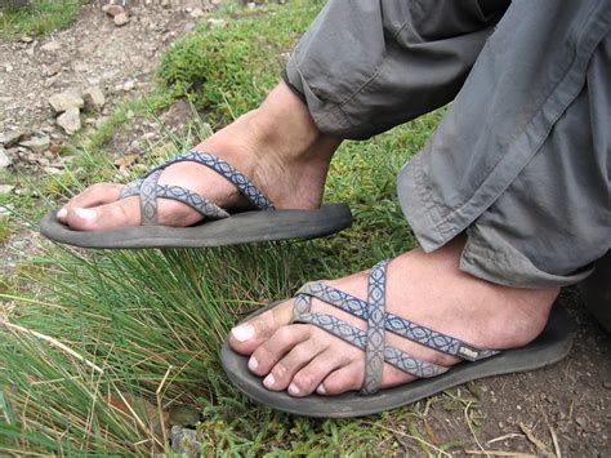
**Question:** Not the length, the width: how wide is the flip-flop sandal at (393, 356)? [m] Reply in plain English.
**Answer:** The physical width of the flip-flop sandal at (393, 356) comes out to 0.114 m.

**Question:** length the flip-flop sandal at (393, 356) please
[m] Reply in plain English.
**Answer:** The estimated length of the flip-flop sandal at (393, 356) is 0.270 m.

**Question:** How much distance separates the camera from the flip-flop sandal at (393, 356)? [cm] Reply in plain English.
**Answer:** Along the camera's viewing axis, the flip-flop sandal at (393, 356) is 84.4 cm out.

